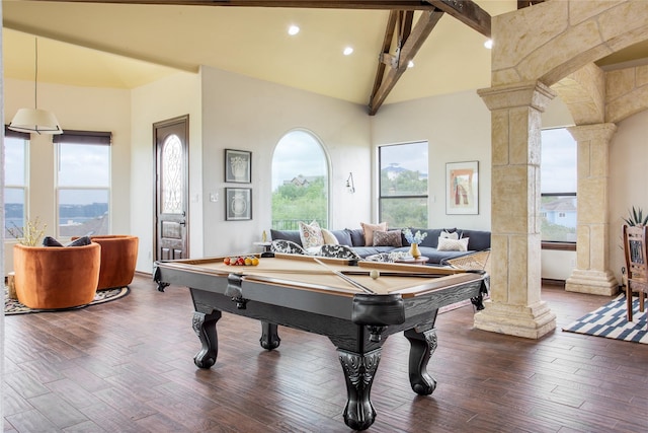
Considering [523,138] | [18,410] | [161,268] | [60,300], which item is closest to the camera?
[18,410]

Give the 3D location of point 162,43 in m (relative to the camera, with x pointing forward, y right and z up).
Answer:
(6.21, -2.17, 2.33)

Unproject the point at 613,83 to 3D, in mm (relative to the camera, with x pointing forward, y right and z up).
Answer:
(6496, 4058, 1862)

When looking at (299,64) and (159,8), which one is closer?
(159,8)

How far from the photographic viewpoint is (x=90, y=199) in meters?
8.02

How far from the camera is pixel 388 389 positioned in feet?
10.0

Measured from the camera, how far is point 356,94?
9.02 metres

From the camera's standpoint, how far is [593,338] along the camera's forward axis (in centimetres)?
426

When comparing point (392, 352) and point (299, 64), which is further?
point (299, 64)

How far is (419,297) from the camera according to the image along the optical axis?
231cm

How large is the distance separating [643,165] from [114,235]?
787 centimetres

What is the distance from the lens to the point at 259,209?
7.50 meters

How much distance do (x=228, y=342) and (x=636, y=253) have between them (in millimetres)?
4298

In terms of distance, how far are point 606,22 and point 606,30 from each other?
7 centimetres

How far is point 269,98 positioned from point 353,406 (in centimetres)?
604

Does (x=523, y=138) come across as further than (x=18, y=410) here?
Yes

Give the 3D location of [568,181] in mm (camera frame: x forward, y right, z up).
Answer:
(7316, 3866, 560)

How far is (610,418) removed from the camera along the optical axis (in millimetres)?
2635

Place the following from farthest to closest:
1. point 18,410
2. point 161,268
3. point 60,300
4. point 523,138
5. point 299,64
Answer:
point 299,64 > point 60,300 > point 523,138 > point 161,268 > point 18,410

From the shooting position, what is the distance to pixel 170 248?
7371mm

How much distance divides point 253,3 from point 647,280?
4.99 metres

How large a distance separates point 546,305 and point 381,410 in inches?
105

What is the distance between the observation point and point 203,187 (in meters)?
6.71
